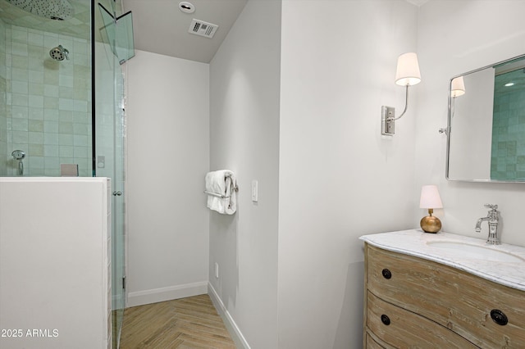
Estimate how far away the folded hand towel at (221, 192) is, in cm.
203.7
